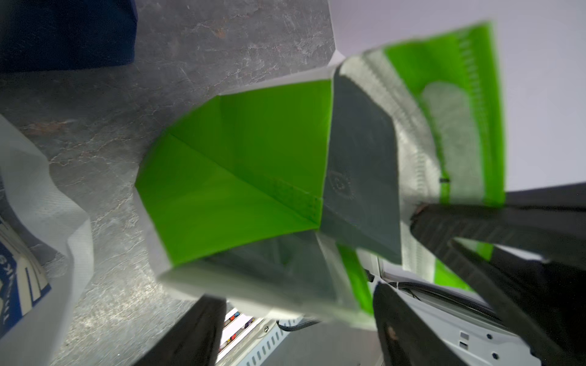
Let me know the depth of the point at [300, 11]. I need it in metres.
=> 0.436
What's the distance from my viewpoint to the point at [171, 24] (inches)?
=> 10.9
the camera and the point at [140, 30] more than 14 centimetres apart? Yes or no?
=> Yes
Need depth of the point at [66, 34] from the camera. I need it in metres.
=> 0.188
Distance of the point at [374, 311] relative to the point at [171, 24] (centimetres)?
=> 37.3
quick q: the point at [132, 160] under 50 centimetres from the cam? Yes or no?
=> Yes
